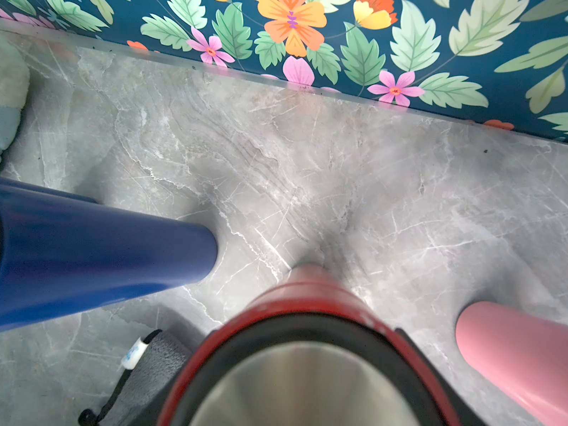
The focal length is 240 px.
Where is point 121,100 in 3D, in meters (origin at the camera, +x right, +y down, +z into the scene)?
(-0.224, -0.145, 0.341)

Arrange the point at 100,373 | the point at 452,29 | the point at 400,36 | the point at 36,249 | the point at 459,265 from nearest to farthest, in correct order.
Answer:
the point at 36,249 < the point at 452,29 < the point at 400,36 < the point at 459,265 < the point at 100,373

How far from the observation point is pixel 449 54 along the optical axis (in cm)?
21.3

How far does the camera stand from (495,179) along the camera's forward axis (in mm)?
252

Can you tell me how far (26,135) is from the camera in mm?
350

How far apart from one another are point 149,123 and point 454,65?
1.193 ft

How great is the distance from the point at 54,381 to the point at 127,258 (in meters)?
0.250

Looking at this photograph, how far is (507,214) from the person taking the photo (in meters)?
0.246

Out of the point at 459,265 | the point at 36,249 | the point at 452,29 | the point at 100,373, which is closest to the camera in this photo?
the point at 36,249

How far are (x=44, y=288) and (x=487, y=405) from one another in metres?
0.354

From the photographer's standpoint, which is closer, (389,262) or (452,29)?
(452,29)

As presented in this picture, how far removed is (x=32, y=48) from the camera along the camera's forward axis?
37.7 cm

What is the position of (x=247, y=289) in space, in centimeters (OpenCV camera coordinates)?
(-4.0, 8.1, 27.4)

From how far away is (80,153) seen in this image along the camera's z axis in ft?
1.100

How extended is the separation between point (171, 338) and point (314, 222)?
199 millimetres

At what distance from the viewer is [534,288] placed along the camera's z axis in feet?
0.758

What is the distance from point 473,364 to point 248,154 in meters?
0.311

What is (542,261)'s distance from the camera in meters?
0.233

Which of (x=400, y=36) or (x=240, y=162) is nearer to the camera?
(x=400, y=36)

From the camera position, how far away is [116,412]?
269 millimetres

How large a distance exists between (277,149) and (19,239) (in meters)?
0.231

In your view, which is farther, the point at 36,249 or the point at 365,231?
the point at 365,231

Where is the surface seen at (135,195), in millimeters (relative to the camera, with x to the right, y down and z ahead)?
(-186, -21, 314)
